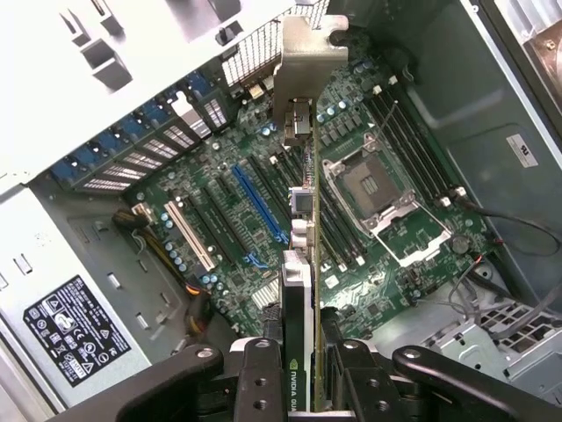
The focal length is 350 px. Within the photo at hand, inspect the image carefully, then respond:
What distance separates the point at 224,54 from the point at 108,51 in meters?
0.199

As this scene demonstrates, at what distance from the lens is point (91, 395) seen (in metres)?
0.243

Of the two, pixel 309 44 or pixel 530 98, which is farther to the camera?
pixel 530 98

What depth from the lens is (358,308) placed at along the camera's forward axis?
394 millimetres

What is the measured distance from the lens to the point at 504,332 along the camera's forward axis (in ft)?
1.064

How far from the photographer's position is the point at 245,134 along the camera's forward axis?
0.383 meters

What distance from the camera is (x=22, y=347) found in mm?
240

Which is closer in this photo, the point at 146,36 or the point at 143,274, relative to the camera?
the point at 143,274

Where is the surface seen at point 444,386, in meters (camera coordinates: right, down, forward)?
(0.045, 0.046, 0.093)

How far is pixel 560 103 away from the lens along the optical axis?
41.5cm

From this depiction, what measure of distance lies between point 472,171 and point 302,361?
32.1 cm

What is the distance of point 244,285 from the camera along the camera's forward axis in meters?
0.388

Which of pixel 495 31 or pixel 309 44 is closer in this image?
pixel 309 44

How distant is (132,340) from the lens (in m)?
0.244

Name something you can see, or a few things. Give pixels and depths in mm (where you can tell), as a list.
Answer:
- square chip socket (378, 189): 389 mm
- gpu (300, 263)
- bracket (307, 62)
- motherboard (394, 263)

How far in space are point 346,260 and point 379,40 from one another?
0.244 meters

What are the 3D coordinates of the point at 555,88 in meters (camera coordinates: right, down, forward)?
(0.333, -0.154, 0.414)

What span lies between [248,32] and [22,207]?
198 millimetres
